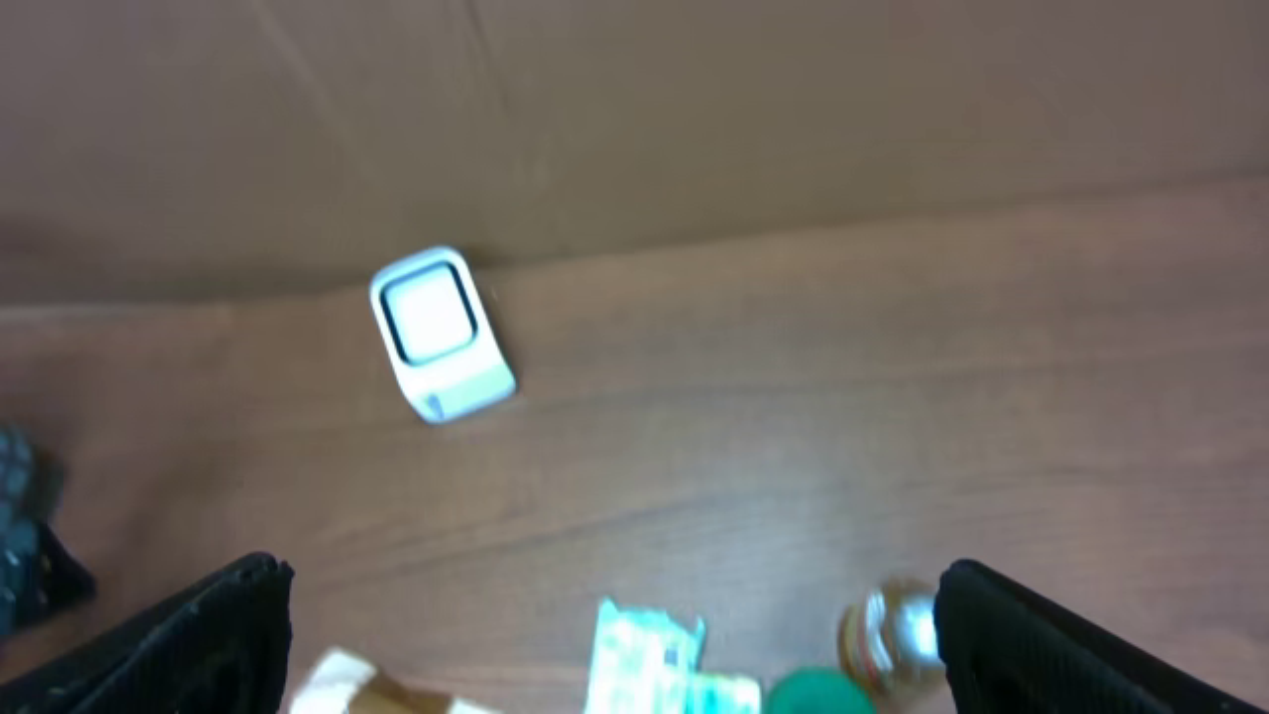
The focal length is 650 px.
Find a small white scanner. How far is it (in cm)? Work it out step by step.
Position in the image: (457, 377)
Edge pixels: (404, 258), (469, 411)
Size in pixels = sqrt((469 - 404)^2 + (411 - 258)^2) = 166 px
Physical size: about 14.5 cm
Depth = focal length * physical size / size in pixels = 650 * 14.5 / 166 = 56.8 cm
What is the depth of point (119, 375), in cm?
68.1
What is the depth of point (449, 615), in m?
0.503
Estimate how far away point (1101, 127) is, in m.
0.518
